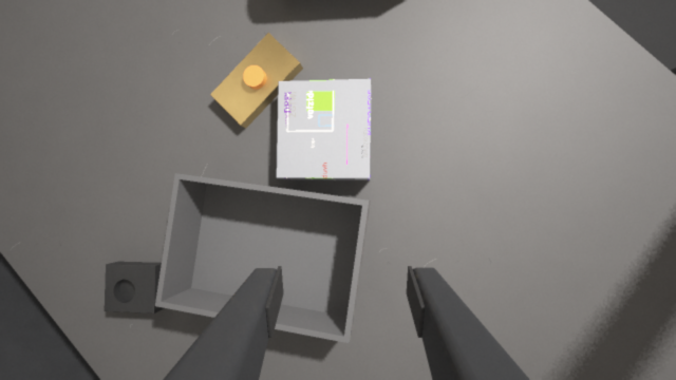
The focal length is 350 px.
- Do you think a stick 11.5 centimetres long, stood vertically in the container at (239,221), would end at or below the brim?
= No.
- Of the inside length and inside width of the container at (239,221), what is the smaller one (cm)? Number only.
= 12.9
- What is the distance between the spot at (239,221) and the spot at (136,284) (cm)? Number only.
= 14.1
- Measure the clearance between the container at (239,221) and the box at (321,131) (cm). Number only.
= 1.0
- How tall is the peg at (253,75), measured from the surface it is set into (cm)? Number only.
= 1.0
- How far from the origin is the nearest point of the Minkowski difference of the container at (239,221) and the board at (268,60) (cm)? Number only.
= 6.7
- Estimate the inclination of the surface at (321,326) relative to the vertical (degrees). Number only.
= 1
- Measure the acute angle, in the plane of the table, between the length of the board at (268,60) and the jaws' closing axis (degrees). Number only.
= 45
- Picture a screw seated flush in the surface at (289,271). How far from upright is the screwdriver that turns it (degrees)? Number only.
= 0
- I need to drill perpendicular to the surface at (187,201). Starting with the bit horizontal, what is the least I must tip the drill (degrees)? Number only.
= 0
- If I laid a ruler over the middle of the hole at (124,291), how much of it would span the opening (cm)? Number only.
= 2.8
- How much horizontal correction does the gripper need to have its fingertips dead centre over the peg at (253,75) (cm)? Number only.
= 21.3
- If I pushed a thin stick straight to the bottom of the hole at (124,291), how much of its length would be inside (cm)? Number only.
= 1.0
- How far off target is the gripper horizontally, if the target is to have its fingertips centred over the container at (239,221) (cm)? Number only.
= 11.5
